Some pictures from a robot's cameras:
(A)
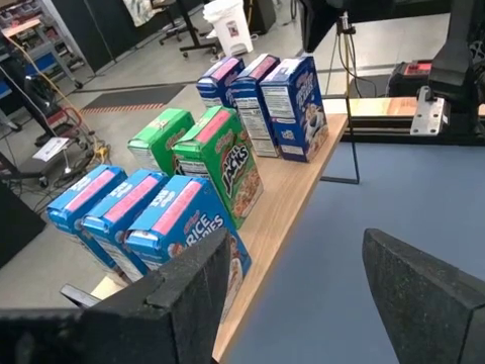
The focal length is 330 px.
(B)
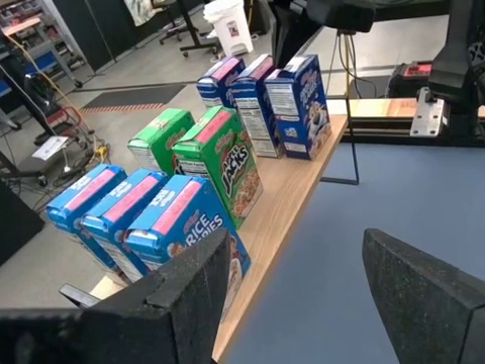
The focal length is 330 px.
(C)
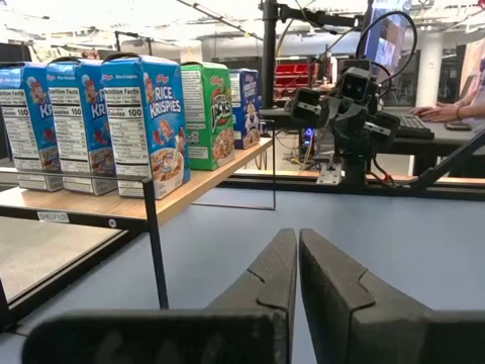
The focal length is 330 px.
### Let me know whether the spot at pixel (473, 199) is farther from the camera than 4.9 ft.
No

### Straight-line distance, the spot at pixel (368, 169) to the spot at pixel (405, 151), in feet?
1.4

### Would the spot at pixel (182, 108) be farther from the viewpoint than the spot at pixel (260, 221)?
No

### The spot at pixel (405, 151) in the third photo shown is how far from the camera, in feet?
3.5

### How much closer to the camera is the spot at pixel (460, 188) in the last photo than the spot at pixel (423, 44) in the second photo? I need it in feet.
6.8

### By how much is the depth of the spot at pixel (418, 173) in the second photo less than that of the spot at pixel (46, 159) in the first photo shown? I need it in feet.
8.1

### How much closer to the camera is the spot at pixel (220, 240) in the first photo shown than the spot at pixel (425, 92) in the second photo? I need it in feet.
2.0

